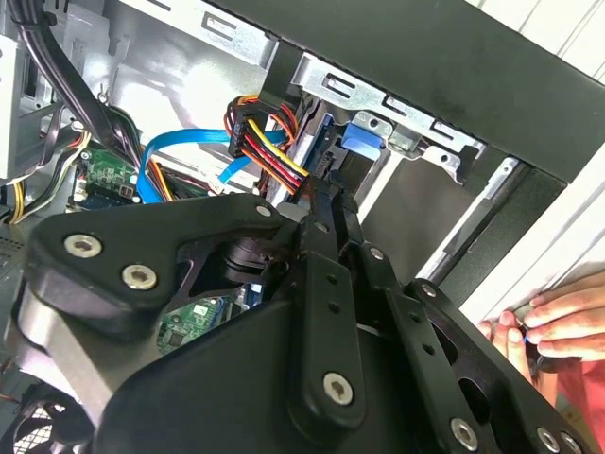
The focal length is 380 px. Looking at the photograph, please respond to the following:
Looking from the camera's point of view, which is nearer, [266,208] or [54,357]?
[54,357]

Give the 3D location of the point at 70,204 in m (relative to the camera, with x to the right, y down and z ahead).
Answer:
(-0.213, -0.018, 0.344)

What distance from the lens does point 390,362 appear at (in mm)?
88

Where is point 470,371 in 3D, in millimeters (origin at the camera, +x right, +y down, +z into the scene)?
(47, 40, 102)

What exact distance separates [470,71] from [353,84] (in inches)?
1.65

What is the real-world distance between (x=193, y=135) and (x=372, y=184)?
3.71 inches

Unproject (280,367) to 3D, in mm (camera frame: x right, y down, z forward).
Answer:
(-4, 28, 73)

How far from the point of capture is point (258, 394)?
66 mm

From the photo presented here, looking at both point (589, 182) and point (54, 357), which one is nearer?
point (54, 357)

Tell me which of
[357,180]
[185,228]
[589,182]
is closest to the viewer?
[185,228]

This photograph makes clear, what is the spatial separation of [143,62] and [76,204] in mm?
132

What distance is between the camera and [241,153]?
0.569 feet

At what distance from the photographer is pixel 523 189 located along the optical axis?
156 millimetres

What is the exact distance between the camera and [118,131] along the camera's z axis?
23.7cm

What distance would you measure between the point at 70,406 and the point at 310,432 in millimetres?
387

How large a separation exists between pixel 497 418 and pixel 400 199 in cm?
21.0

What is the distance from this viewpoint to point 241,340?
0.246ft

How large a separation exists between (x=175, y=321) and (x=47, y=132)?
238mm

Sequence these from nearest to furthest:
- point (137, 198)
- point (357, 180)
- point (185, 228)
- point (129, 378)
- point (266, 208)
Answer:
point (129, 378) → point (185, 228) → point (266, 208) → point (357, 180) → point (137, 198)

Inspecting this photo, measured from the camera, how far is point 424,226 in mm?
221

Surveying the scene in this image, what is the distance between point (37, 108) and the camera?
0.24 m

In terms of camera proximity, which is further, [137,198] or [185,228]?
[137,198]

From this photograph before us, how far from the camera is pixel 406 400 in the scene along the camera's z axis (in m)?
0.08
